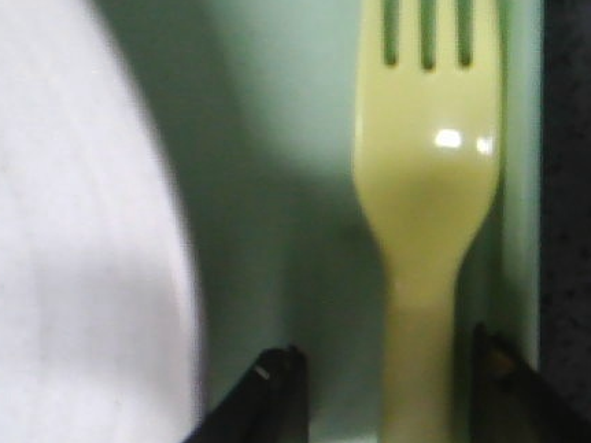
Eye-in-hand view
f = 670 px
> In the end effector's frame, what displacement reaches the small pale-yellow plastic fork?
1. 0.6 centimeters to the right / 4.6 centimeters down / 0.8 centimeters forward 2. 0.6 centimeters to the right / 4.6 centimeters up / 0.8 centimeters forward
2
